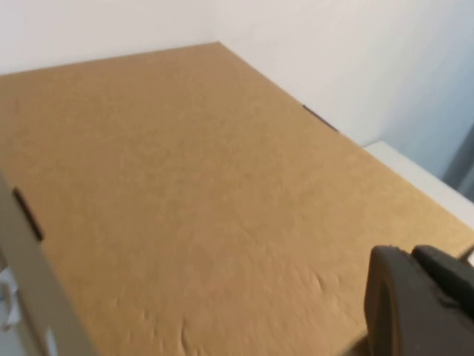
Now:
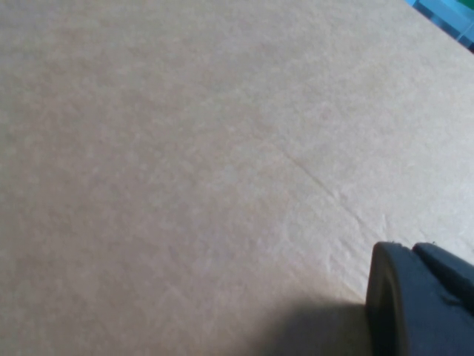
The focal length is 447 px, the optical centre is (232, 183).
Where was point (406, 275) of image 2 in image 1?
on the gripper
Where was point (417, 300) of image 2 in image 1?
on the gripper
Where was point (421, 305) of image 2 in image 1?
on the gripper
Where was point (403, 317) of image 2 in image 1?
on the gripper
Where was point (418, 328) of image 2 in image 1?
on the gripper
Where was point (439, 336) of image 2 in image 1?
on the gripper
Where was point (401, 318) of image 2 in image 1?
on the gripper
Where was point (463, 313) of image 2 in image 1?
on the gripper
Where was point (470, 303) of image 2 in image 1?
on the gripper
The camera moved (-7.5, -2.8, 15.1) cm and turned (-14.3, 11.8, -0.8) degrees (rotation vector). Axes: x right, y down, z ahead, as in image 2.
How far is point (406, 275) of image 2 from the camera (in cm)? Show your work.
In image 1: it moves with the camera, so can't triangulate
Estimated depth ≈ 9.7 cm
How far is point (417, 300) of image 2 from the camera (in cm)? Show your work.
In image 1: it moves with the camera, so can't triangulate
Estimated depth ≈ 8.7 cm
